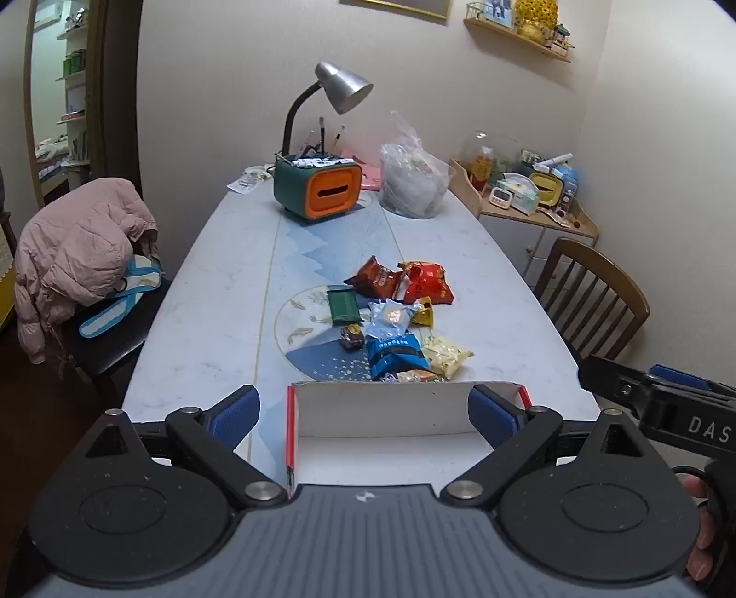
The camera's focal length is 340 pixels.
> Is the spot at (611, 70) or the spot at (312, 558) the nearer one?
the spot at (312, 558)
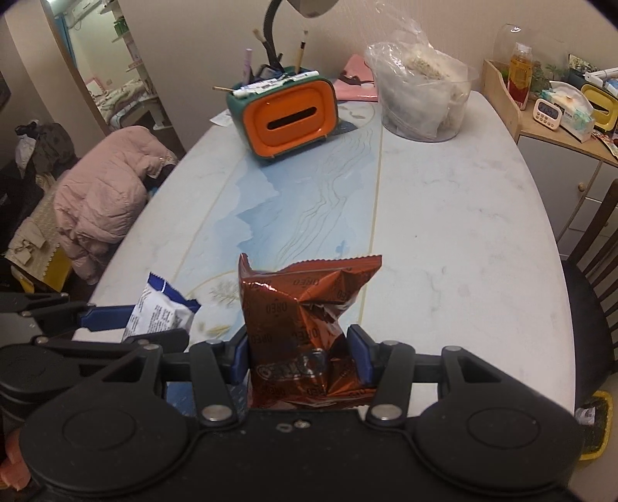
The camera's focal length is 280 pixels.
> Is the spot at (418, 119) or the spot at (436, 304) the nearer one?
the spot at (436, 304)
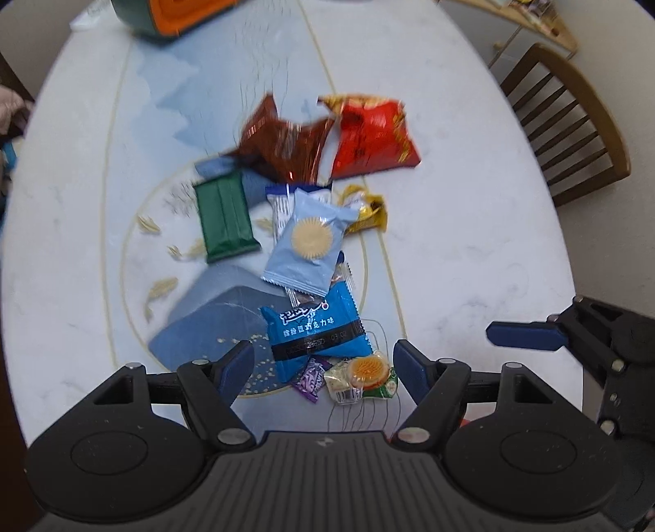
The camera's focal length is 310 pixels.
> Is the spot at (411, 210) or the spot at (165, 217) the nearer one?
the spot at (165, 217)
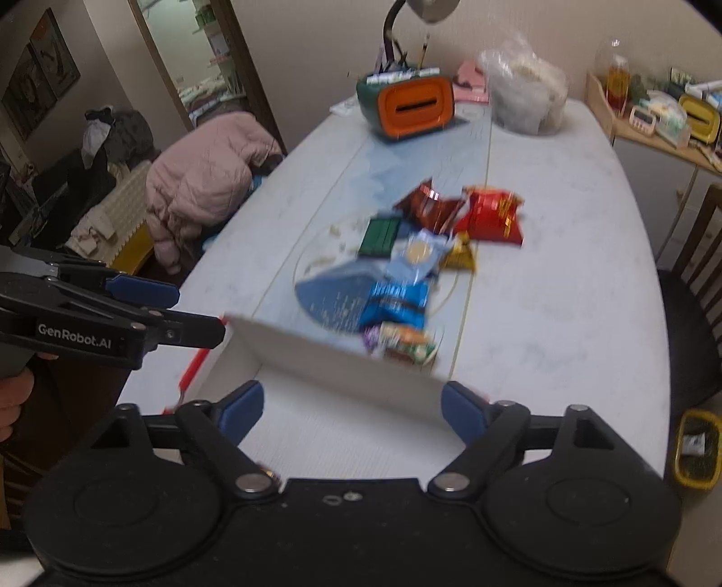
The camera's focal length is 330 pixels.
> Is the spot at (378, 200) or the spot at (251, 138) the nearer one?
the spot at (378, 200)
